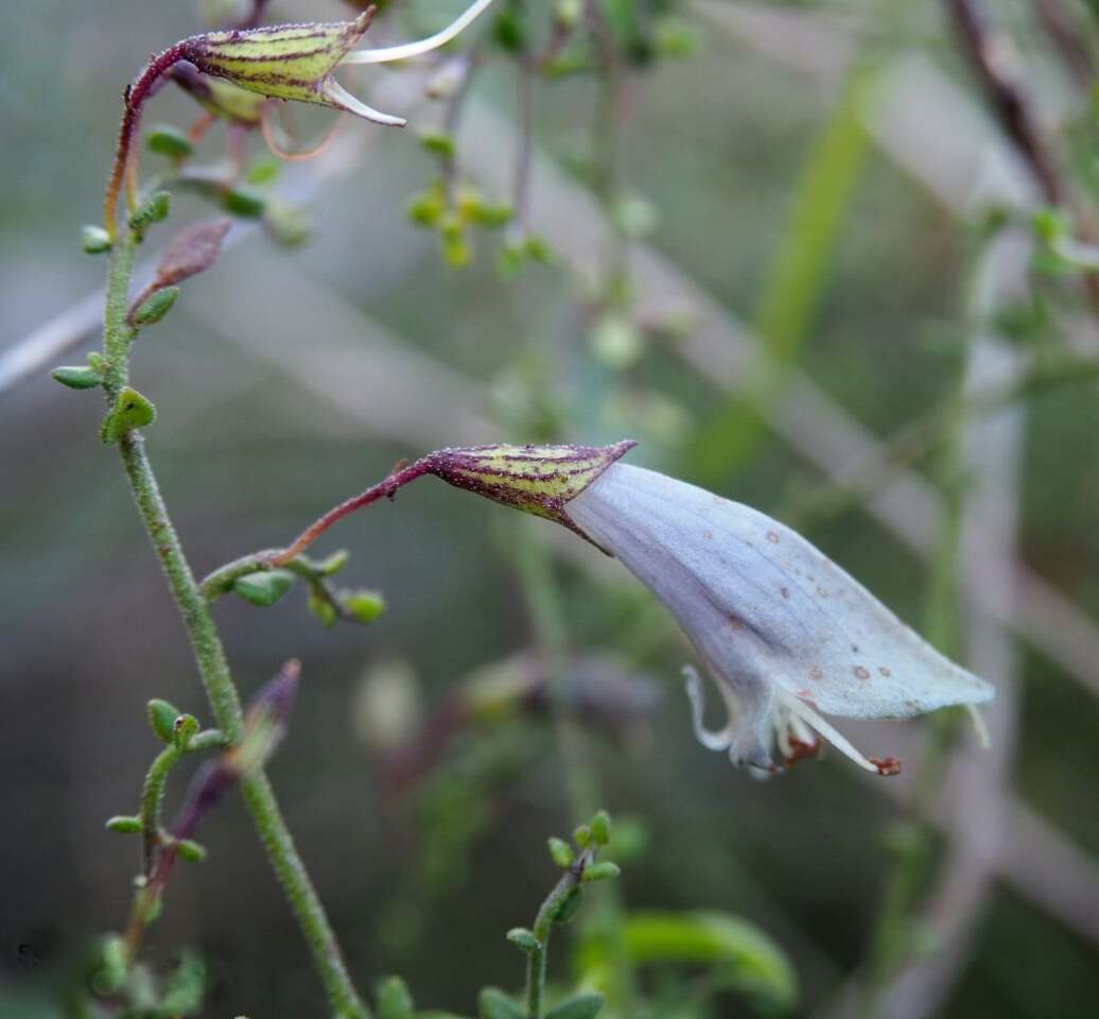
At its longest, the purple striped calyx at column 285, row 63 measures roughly 1 centimeter.
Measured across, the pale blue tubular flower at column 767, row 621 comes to 1 centimeter.
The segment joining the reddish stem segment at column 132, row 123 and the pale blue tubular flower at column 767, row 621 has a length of 4 centimeters.
